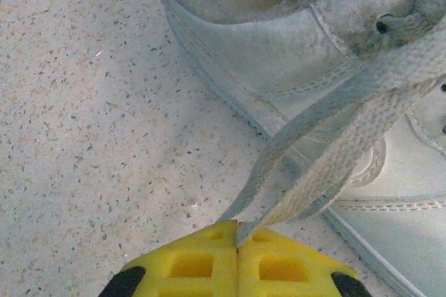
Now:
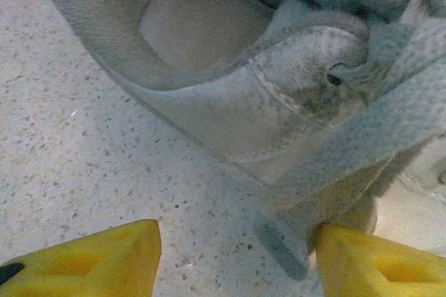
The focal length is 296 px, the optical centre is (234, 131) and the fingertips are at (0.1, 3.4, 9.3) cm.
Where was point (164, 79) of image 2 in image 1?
[226, 14]
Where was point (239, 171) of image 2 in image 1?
[269, 111]
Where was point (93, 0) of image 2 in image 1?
out of view
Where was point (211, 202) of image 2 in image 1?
[222, 153]
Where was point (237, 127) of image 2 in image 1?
[284, 64]
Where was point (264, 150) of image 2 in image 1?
[302, 89]
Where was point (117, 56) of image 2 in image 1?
out of view
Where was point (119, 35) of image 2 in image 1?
out of view
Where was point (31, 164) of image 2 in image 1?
[51, 95]
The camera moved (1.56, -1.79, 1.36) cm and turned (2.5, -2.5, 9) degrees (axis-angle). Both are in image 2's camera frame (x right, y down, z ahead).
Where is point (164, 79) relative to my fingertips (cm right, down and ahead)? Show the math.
Match in image 1: (226, 14)
Lens distortion: small
With the camera's turn undone = (226, 14) rotated by (-2.5, 2.5, -9) degrees = (222, 30)
Disparity in x = 222 - 164 = 58 px
Pixels from centre = 222 - 234 = -12 px
Depth = (focal length * move right - pixels from centre * move ahead) / disparity = (296 * 1.56 - (-12) * 1.36) / 58 = (461.76 - (-16.32)) / 58 = 478.08 / 58 = 8.2 cm
Right of the camera = (x - centre x) * depth / focal length = (164 - 234) * 8.2 / 296 = -1.9 cm
Down from the camera = (y - centre y) * depth / focal length = (79 - 131) * 8.2 / 296 = -1.4 cm
From the fingertips = (right, down, depth) - fingertips = (-1.9, -1.4, 8.2) - (0.1, 3.4, 9.3) = (-2.0, -4.8, -1.1) cm
Would the fingertips close on that exact spot? no
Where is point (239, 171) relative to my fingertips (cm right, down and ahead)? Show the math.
Match in image 1: (269, 111)
Lens distortion: small
With the camera's turn undone = (269, 111) rotated by (-2.5, 2.5, -9) degrees = (279, 118)
Disparity in y = 118 - 171 = -53 px
Pixels from centre = 118 - 131 = -13 px
Depth = (focal length * move down - pixels from centre * move ahead) / disparity = (296 * (-1.79) - (-13) * 1.36) / (-53) = (-529.84 - (-17.68)) / (-53) = -512.16 / (-53) = 9.7 cm
Right of the camera = (x - centre x) * depth / focal length = (239 - 234) * 9.7 / 296 = 0.2 cm
Down from the camera = (y - centre y) * depth / focal length = (171 - 131) * 9.7 / 296 = 1.3 cm
From the fingertips = (right, down, depth) - fingertips = (0.2, 1.3, 9.7) - (0.1, 3.4, 9.3) = (0.1, -2.1, 0.4) cm
Would the fingertips close on that exact spot? maybe
